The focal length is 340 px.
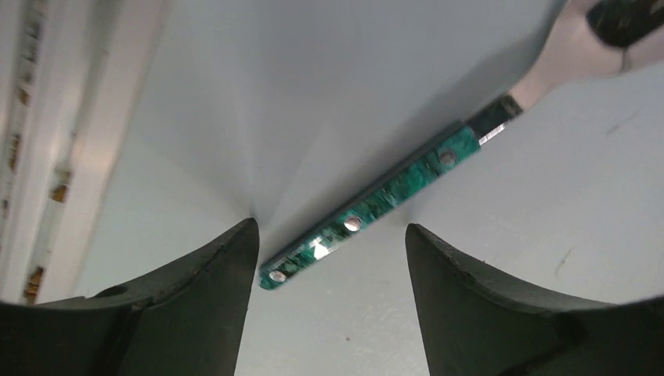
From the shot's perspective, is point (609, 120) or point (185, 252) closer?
point (609, 120)

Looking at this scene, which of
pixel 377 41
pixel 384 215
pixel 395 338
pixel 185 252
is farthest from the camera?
pixel 395 338

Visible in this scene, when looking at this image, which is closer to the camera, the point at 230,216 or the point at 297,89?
the point at 297,89

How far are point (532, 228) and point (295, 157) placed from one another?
0.383 ft

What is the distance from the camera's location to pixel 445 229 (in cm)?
15.8

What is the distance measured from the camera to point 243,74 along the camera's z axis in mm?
120

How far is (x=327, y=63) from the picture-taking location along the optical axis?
120 mm

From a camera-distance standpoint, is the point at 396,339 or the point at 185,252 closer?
the point at 185,252

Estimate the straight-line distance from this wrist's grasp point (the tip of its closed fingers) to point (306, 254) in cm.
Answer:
1.6

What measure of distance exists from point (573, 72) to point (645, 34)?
0.78 inches

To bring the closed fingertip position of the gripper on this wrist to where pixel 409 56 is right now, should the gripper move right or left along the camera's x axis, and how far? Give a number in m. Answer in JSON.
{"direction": "right", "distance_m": 0.029}

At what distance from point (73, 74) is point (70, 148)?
3.1cm

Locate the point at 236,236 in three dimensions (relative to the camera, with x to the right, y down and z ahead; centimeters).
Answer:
(-3.5, 1.7, 12.1)

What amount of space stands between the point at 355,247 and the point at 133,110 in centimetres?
11.0

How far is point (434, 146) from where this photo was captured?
12.8cm

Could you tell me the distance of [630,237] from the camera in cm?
16.4

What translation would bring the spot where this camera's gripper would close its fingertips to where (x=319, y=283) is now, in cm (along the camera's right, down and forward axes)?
(-0.6, 3.1, 2.4)

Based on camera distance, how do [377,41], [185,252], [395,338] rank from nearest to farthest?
1. [377,41]
2. [185,252]
3. [395,338]

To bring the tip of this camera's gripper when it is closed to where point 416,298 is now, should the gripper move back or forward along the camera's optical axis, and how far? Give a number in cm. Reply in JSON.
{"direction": "back", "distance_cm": 1.9}

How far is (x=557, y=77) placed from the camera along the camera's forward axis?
11.9 centimetres

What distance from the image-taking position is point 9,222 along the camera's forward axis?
0.496ft

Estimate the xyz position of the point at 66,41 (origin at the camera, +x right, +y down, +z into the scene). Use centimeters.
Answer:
(-9.2, -5.1, 11.4)

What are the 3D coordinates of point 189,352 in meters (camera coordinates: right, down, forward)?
(-0.035, 0.039, 0.081)

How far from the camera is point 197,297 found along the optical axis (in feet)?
0.281

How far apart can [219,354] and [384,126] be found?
0.097 m

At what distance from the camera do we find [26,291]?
173mm
